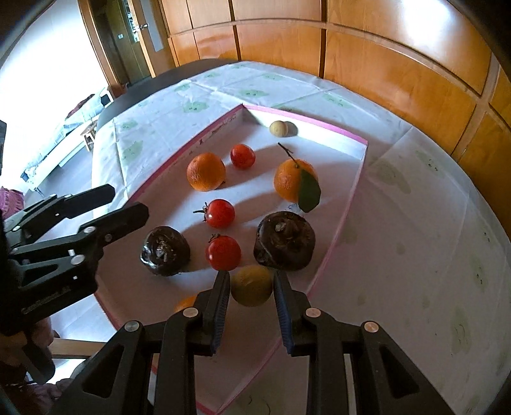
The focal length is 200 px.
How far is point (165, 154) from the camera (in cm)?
25.7
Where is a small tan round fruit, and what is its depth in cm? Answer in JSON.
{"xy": [252, 282], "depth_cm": 10.3}
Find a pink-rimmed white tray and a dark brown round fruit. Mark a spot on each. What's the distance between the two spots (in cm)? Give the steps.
Pink-rimmed white tray: pixel (130, 293), depth ≈ 15.5 cm
Dark brown round fruit: pixel (284, 245), depth ≈ 14.0 cm
Difference across the image ≈ 15.0 cm
Depth difference = 15.5 − 14.0 = 1.5 cm
Straight-line distance = √(difference across the image² + depth difference²) = √(15.0² + 1.5²) = 15.1 cm
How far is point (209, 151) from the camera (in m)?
0.241
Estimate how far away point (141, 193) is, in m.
0.188
